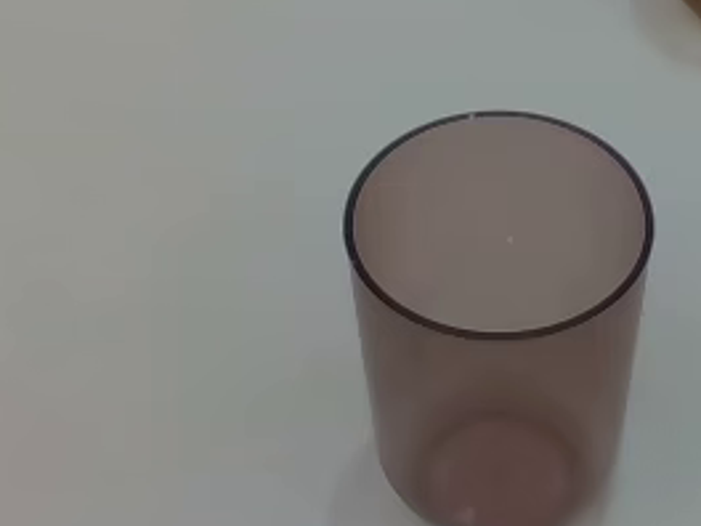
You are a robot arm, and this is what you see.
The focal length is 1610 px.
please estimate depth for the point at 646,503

382 mm

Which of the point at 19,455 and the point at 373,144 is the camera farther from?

The point at 373,144

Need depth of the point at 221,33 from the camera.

519 mm

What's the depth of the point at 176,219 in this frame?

463 mm

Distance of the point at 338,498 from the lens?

391 mm

